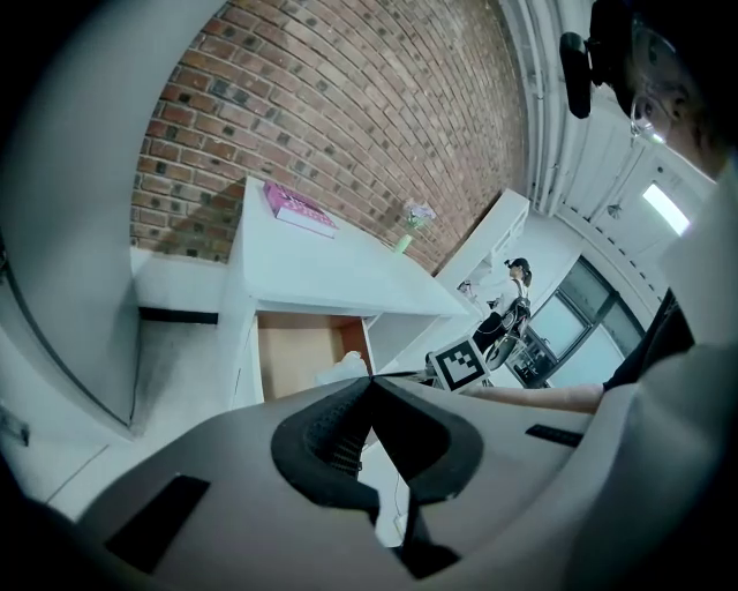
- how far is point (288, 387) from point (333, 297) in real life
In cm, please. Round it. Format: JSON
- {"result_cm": 28}
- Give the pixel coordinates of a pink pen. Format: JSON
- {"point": null}
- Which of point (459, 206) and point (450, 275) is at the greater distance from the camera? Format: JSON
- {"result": "point (450, 275)"}
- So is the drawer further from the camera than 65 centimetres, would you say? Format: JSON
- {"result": false}
